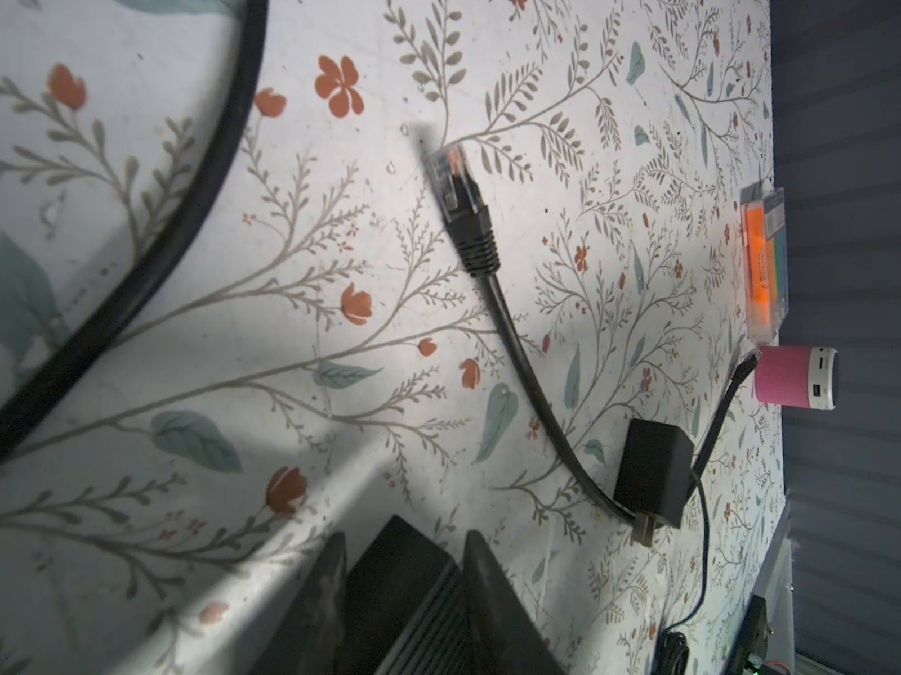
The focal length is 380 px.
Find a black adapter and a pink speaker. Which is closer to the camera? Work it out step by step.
Black adapter: at (657, 458), depth ≈ 21.6 cm
Pink speaker: at (795, 371), depth ≈ 39.6 cm
Comparison: 21.6 < 39.6
Closer: black adapter
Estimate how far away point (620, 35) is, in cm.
21.8
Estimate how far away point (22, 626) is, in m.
0.074
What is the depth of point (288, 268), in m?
0.104
